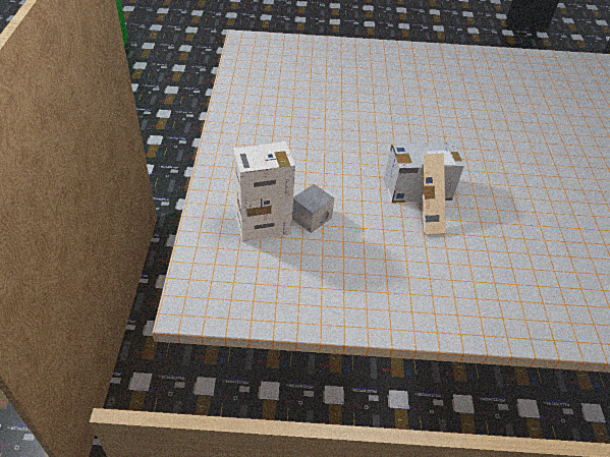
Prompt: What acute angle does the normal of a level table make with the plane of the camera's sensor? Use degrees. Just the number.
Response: 45

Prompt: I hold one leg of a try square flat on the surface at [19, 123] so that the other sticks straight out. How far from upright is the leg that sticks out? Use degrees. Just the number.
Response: 90

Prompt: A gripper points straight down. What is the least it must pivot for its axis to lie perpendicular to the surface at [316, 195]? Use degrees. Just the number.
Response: 0

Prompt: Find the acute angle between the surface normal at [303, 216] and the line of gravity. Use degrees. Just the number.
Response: 90

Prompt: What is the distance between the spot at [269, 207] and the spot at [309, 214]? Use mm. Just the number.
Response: 94

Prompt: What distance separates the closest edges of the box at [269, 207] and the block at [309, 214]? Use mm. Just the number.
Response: 11

